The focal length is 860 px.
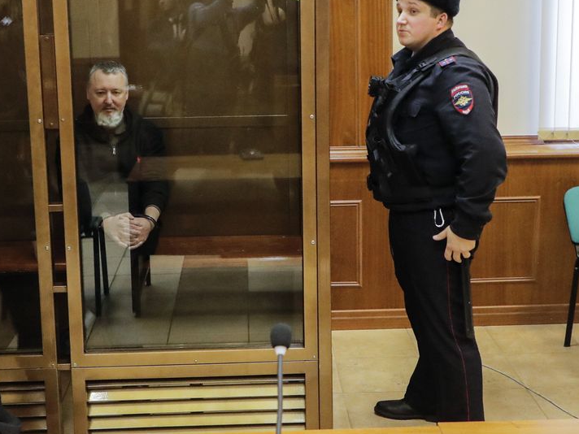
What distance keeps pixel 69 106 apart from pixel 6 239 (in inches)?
22.9

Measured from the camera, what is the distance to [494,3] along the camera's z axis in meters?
4.07

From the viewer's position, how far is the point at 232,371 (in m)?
2.90

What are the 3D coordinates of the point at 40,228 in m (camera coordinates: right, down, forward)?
(-0.82, 0.04, 2.80)

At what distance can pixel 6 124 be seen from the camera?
2862 millimetres

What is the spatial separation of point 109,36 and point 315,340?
1.22 meters

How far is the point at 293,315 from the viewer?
2.95 m

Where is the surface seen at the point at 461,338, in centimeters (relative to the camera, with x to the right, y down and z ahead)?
(57, 40, 289)

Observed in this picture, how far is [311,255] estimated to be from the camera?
2854 millimetres

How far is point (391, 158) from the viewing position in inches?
112

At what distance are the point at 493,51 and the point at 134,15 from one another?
2021 mm

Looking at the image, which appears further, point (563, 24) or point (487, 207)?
point (563, 24)

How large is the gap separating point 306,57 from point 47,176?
920 millimetres

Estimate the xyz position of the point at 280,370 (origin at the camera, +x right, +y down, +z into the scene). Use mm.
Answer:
(-16, 254, 1447)

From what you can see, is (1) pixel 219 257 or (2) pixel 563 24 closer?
(1) pixel 219 257

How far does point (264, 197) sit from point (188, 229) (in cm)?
29

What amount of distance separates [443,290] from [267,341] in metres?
0.62

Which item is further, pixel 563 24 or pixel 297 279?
pixel 563 24

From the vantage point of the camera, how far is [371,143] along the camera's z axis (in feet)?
9.59

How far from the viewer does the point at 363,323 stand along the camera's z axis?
4.19 m

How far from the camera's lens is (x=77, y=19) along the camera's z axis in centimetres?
270
